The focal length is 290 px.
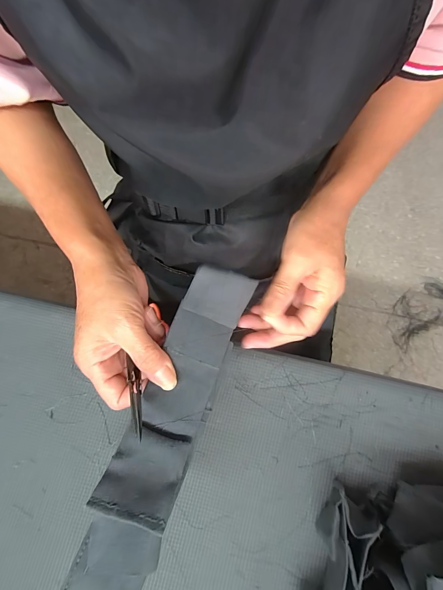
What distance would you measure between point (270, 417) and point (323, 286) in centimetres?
15.4

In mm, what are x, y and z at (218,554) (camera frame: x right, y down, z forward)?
(-2, 247, 260)

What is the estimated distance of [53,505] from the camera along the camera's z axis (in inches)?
10.95

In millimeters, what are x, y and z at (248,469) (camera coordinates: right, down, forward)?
(27, 176, 280)

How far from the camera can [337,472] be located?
10.98 inches

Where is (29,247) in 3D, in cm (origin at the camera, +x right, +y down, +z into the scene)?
(-78.7, -18.9, 120.9)

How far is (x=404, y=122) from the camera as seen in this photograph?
252 mm

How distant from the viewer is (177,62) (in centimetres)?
15.0

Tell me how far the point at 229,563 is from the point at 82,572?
158mm

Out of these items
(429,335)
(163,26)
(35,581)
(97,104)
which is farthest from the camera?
(429,335)

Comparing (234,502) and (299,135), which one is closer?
(299,135)

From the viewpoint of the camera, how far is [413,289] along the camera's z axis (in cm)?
125.3

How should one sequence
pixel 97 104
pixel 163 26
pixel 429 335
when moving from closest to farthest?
pixel 163 26, pixel 97 104, pixel 429 335

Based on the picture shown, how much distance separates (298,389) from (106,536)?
207mm

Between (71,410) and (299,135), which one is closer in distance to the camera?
(299,135)

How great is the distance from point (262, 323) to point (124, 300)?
0.391 feet

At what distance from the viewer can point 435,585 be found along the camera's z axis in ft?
0.56

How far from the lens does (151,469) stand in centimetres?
17.8

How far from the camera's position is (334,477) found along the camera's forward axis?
27.7 cm

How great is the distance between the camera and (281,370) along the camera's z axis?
1.008 feet

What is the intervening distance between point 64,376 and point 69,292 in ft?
3.02

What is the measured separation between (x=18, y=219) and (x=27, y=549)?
1.29 m

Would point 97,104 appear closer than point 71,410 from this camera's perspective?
Yes
